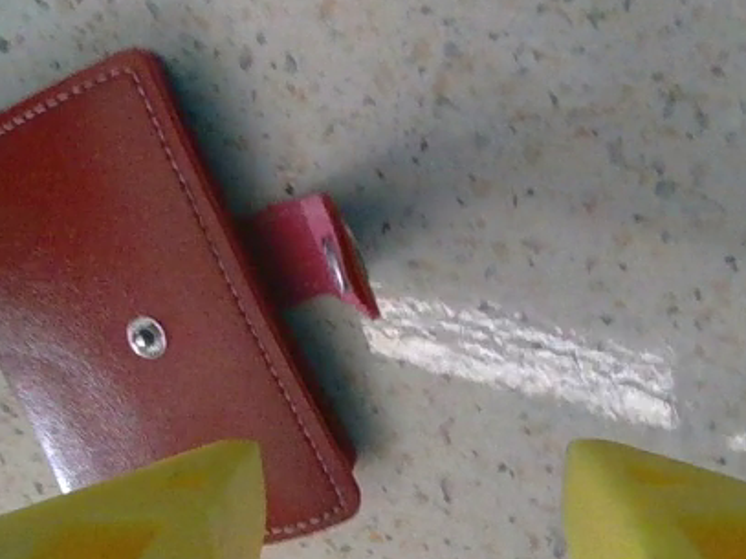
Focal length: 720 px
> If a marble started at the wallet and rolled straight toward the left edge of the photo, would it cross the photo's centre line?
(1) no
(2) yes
(1) no
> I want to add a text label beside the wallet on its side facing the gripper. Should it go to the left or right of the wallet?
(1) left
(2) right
(2) right
